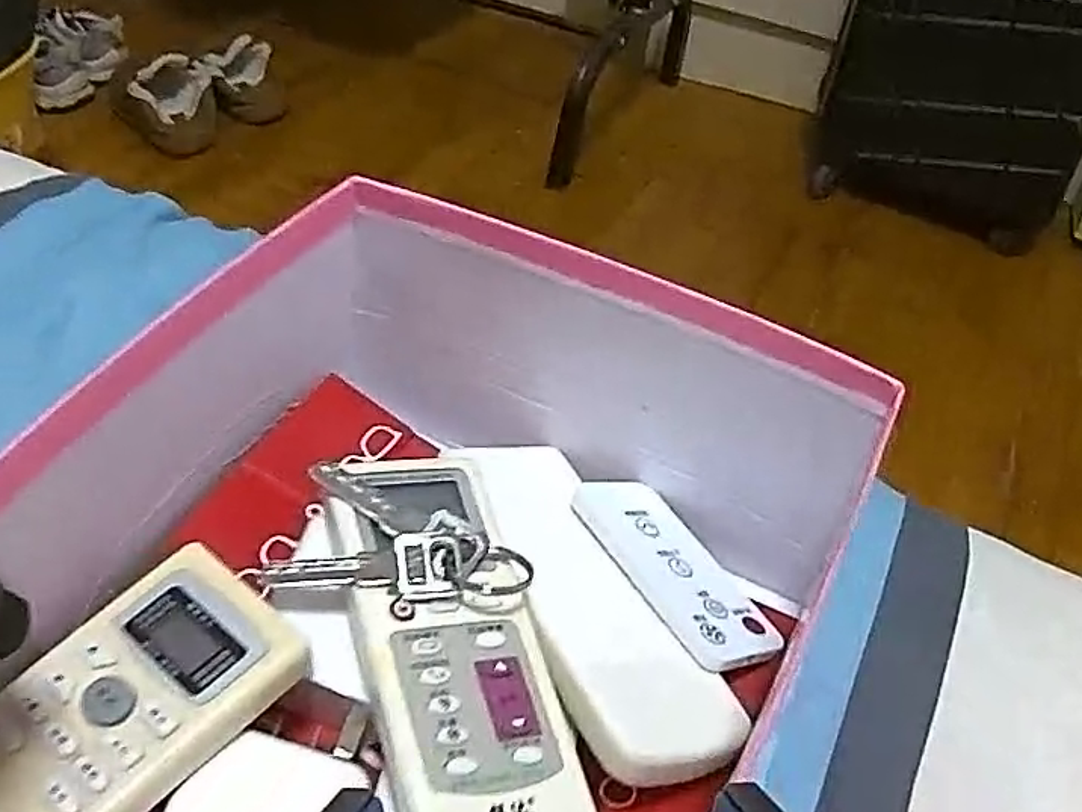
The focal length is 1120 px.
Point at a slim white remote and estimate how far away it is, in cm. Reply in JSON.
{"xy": [677, 573], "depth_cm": 38.4}
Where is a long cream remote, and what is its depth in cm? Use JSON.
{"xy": [478, 679], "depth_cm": 32.8}
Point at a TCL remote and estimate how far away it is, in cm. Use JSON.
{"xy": [108, 709], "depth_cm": 29.1}
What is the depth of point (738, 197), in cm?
141.9
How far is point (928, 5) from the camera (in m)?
1.215
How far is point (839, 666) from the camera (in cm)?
41.1
